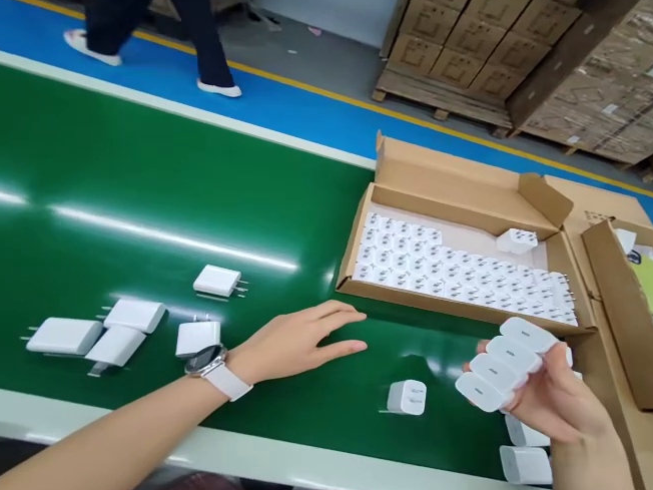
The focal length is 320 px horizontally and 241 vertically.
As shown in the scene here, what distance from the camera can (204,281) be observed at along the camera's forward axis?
41.5 cm

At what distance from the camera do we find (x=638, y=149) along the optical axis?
95.46 inches

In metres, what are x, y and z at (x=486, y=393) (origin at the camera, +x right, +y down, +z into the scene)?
(0.147, 0.178, 0.272)

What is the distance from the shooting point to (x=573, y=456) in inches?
10.05

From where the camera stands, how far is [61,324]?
1.176 feet

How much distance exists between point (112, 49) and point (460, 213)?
241.8cm

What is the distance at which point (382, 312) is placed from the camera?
449mm

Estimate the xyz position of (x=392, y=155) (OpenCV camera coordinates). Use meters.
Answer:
(0.140, -0.246, 0.656)

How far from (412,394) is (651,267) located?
0.551 meters

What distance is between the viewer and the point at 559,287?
19.11 inches

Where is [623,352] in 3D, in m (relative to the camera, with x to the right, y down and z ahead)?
(0.406, 0.194, 0.391)

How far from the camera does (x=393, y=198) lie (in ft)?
1.822

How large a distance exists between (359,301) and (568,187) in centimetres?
58.5

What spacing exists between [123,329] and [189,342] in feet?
0.217

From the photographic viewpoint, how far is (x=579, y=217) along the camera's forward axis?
0.595 metres

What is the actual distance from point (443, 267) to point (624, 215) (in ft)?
1.698

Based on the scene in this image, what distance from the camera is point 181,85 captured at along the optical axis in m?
2.063
